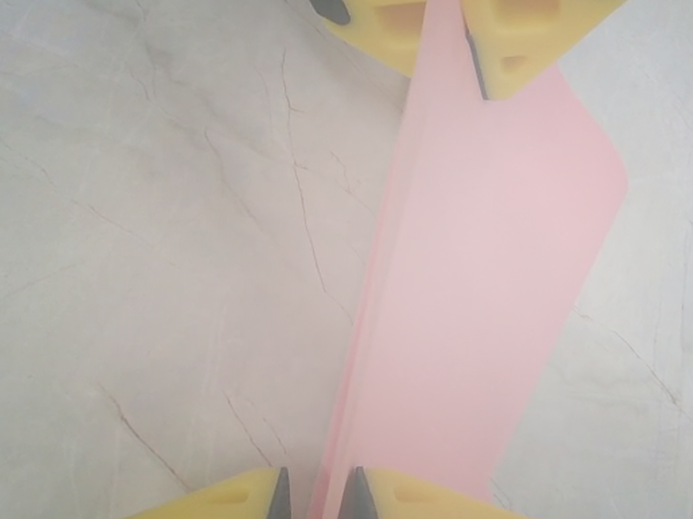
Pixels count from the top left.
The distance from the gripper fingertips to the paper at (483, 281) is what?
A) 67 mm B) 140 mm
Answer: A) 67 mm
